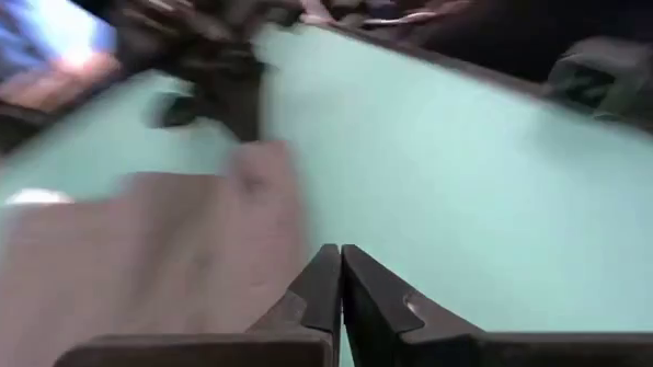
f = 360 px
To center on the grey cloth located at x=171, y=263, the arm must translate left.
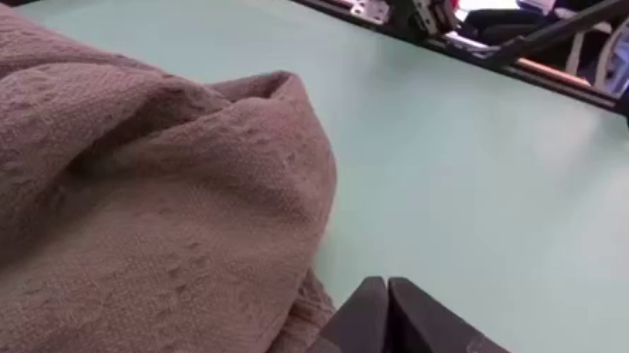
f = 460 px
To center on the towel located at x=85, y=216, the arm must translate left.
